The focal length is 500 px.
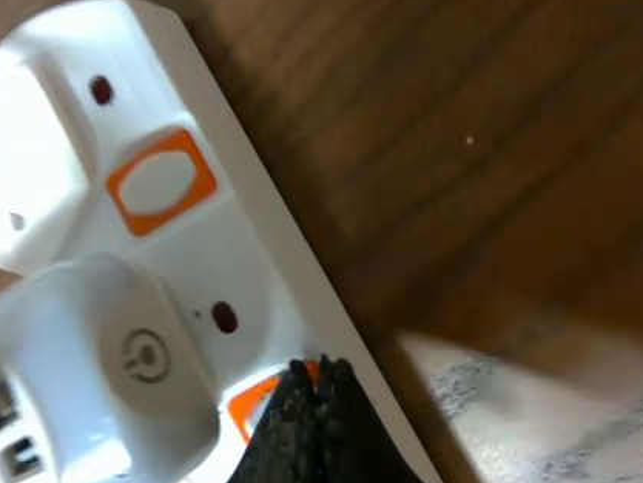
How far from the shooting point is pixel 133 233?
0.105 metres

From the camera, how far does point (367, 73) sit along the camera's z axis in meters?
0.106

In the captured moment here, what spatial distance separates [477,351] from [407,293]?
19 mm

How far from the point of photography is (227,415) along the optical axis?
10.4 centimetres

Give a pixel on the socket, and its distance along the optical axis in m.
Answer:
[230, 172], 0.105 m

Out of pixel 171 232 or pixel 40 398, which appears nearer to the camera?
pixel 40 398

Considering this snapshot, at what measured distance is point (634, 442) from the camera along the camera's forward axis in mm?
98

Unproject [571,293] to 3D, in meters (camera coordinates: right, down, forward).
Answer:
(0.048, 0.010, 0.098)

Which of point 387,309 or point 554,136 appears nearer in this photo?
point 554,136

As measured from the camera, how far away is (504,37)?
94 mm

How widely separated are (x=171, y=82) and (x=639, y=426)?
0.114 m

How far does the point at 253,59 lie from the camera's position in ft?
0.380

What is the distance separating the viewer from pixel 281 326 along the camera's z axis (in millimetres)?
101

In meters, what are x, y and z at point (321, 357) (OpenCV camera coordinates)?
(0.000, 0.023, 0.100)

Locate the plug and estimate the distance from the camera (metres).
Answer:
[107, 358], 0.078 metres

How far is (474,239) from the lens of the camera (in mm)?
103

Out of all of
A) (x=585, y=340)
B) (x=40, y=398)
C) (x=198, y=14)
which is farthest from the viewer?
(x=198, y=14)

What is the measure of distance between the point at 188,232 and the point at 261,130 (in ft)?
0.104

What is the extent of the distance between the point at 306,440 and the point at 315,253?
55mm
